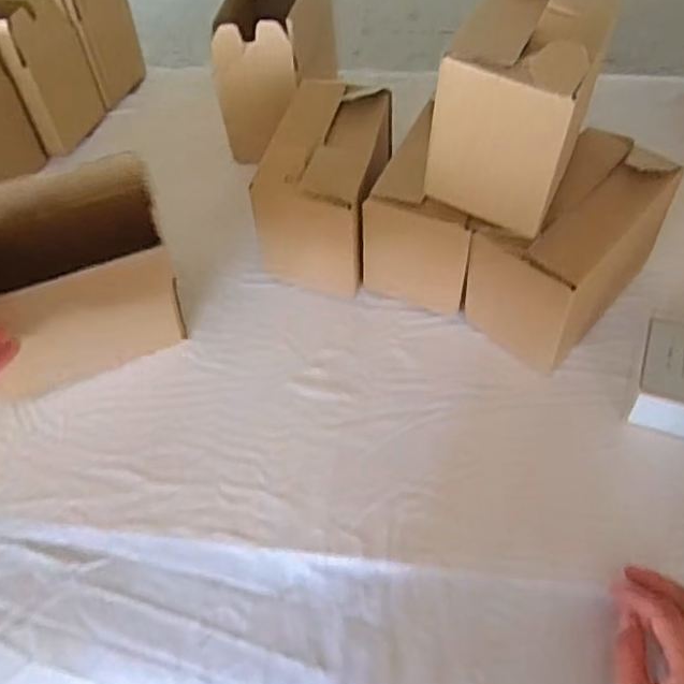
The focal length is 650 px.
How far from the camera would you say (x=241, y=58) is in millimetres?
683

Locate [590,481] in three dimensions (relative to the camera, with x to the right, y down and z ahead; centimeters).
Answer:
(19.5, 11.0, 51.1)

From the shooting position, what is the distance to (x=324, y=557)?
0.49 m

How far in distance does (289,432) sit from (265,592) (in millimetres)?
131

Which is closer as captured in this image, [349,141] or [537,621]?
[537,621]

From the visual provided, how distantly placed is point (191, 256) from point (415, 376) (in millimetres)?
528

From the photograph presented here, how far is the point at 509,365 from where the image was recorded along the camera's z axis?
59.4 centimetres

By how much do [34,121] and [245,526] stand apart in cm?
56.9

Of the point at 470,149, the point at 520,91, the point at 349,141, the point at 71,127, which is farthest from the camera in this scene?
the point at 71,127

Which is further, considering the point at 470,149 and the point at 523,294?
the point at 523,294

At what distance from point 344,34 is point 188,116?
1727mm

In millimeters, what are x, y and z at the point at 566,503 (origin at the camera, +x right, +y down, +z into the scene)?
(174, 125, 504)

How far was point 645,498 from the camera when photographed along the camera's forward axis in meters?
0.50

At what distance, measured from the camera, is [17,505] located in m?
0.54

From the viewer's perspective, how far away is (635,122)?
760 mm

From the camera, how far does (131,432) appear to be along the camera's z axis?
57.0 centimetres

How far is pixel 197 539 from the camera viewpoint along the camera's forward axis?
51.0 cm

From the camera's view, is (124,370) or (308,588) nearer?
(308,588)

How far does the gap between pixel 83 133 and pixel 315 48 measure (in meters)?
0.33

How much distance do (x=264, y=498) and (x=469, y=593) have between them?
0.570 feet

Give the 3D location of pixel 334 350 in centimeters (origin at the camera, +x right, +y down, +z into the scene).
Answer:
(-0.7, 0.8, 61.0)

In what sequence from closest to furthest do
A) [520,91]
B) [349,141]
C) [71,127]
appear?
1. [520,91]
2. [349,141]
3. [71,127]

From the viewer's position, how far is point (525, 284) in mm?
526
